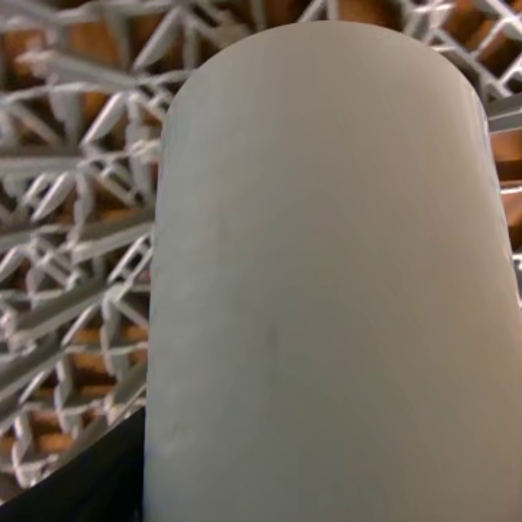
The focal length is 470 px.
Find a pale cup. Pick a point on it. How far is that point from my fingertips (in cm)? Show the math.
Where the fingertips would meet: at (326, 431), depth ~ 9.5 cm
Pale cup: at (332, 290), depth ~ 6.4 cm
Forward = object depth - fingertip depth = 6.4 - 9.5 = -3.1 cm
Right of the fingertips ~ 0.1 cm
Down from the fingertips ~ -3.1 cm
Distance = sqrt(forward**2 + right**2 + down**2) = sqrt((-3.1)**2 + 0.1**2 + (-3.1)**2) = 4.4 cm
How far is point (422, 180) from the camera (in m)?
0.072
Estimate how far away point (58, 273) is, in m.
0.278
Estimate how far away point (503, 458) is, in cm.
6.5
